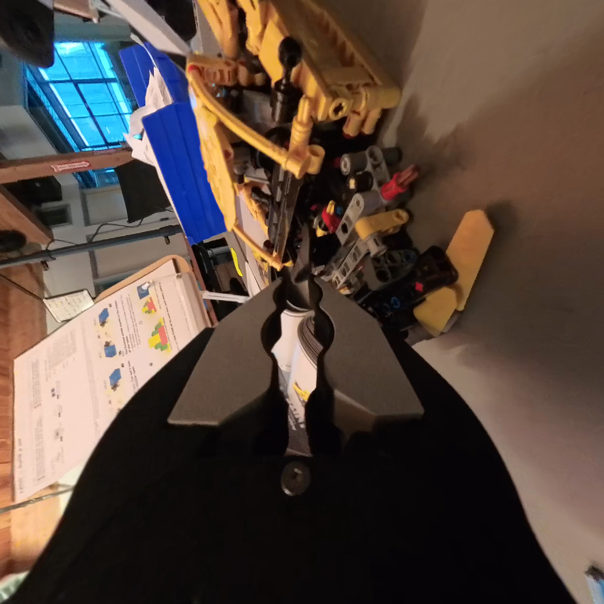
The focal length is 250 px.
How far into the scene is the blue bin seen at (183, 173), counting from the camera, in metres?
0.456 metres.
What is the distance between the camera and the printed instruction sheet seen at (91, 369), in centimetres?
48.3 centimetres.
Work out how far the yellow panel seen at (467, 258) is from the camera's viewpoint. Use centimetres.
9.2 centimetres.
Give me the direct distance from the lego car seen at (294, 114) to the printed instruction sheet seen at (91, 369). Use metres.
0.588 metres.
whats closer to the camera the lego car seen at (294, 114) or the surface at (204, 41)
The lego car seen at (294, 114).
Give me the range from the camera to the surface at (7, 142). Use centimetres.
400.1 centimetres.
